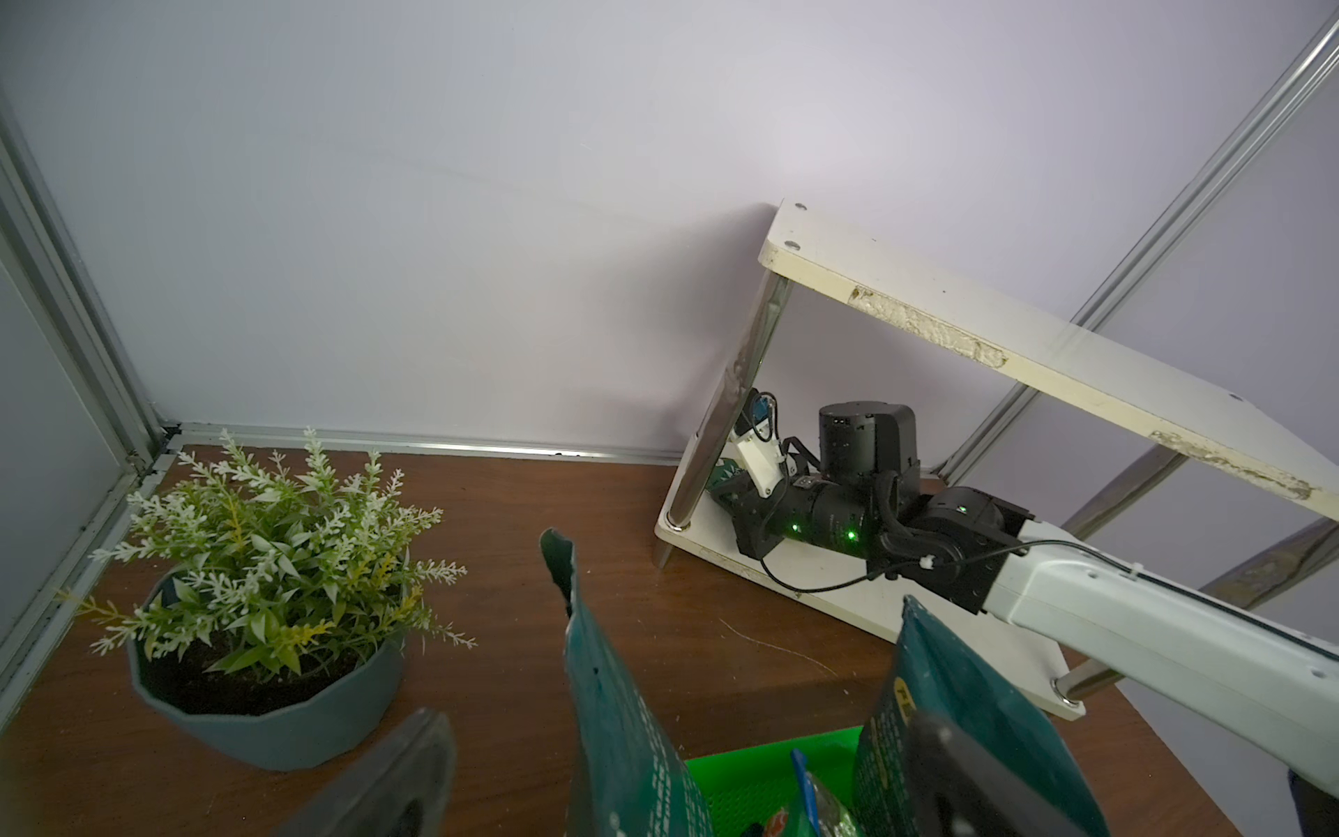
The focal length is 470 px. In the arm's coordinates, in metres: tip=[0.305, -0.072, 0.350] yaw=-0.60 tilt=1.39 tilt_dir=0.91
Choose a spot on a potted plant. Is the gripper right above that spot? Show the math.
Potted plant: at (268, 579)
Spot straight below the gripper: below the image
Error right in the image ≈ -0.166 m
Error up in the image ≈ 0.105 m
Image right, in the arm's axes = (cos(yaw), sin(yaw)) = (cos(-0.60), sin(-0.60)) = (0.825, -0.565)
Image up, in the arm's axes = (-sin(yaw), cos(yaw)) = (0.565, 0.825)
Move = error right * image right + error up * image up = -0.166 * (0.825, -0.565) + 0.105 * (0.565, 0.825) = (-0.078, 0.180) m
New position = tip + move = (0.305, -0.072) + (-0.078, 0.180) = (0.227, 0.108) m
Length of the move = sqrt((-0.078)^2 + 0.180^2) = 0.196 m
Lined up (within 0.02 m)? 0.196 >= 0.02, so no
